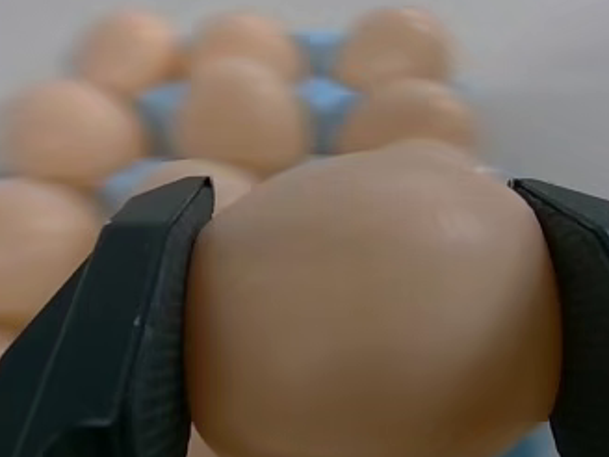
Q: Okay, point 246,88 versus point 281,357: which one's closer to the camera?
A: Point 281,357
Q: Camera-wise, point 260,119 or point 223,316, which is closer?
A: Point 223,316
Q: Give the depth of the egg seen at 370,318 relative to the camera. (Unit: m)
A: 0.078 m
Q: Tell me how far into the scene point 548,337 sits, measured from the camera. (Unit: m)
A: 0.084 m
